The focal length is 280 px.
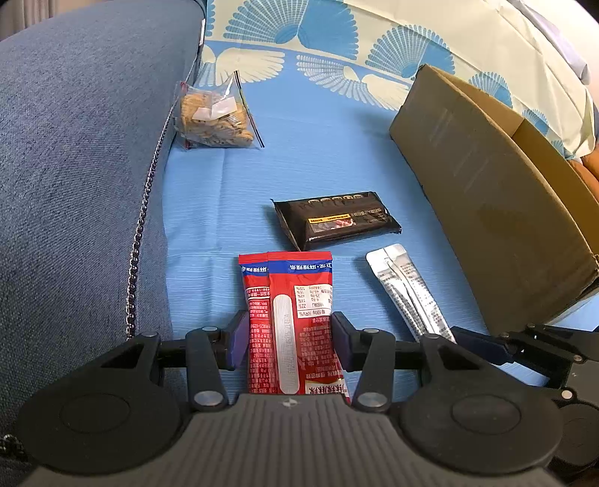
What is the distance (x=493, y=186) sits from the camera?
208 millimetres

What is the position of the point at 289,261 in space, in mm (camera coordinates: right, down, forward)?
(-3, 7, 174)

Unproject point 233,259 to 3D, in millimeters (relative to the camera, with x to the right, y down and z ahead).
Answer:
(-44, 7, 200)

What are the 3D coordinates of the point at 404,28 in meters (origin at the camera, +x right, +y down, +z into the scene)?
(0.249, -0.499, 0.439)

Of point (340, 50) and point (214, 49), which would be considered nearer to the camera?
point (214, 49)

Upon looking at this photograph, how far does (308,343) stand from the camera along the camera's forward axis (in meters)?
0.145

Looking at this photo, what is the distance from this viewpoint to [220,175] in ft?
0.833

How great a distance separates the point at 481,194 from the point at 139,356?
293 mm

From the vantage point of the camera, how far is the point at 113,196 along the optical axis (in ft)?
0.394

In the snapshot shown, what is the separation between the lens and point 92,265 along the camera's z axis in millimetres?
95

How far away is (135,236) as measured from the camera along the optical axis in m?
0.149

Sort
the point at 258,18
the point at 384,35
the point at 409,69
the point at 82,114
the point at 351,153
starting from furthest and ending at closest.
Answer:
the point at 409,69, the point at 384,35, the point at 258,18, the point at 351,153, the point at 82,114

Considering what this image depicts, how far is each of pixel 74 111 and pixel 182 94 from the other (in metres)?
0.197

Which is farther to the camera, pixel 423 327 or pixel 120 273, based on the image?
pixel 423 327

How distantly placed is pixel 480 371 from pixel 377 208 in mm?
203

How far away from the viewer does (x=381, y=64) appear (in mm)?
500

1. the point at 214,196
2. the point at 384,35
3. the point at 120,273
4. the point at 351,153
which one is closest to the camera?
the point at 120,273

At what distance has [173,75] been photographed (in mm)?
230

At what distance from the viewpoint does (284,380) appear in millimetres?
135

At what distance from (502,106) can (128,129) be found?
0.532 metres

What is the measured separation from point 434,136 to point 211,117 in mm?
255

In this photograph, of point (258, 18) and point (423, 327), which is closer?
point (423, 327)

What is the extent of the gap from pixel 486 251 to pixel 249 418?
0.854 ft
